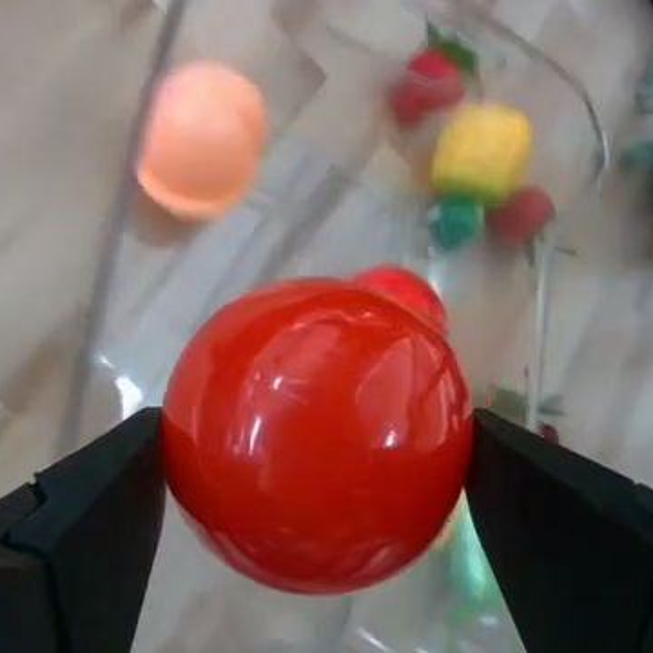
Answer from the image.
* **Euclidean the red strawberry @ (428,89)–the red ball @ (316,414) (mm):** 271
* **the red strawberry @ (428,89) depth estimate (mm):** 304
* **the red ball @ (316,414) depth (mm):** 84
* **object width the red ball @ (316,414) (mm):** 49
